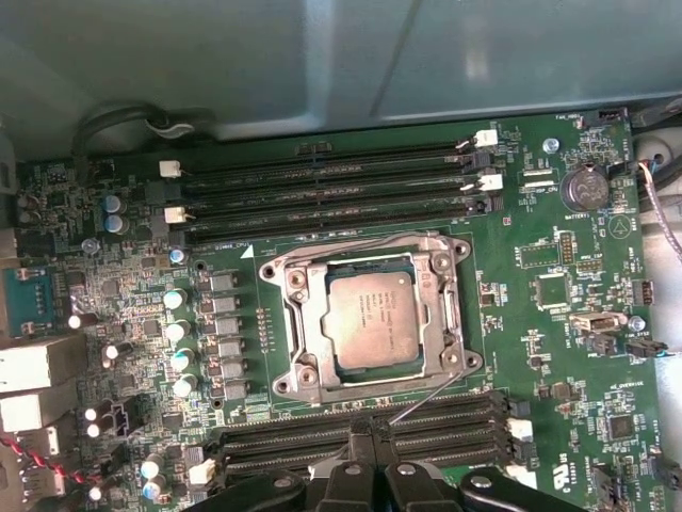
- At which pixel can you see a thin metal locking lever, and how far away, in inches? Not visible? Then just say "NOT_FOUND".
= (432, 396), 8.2 inches
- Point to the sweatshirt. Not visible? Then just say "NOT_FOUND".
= NOT_FOUND
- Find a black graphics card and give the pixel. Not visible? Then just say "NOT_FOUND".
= NOT_FOUND
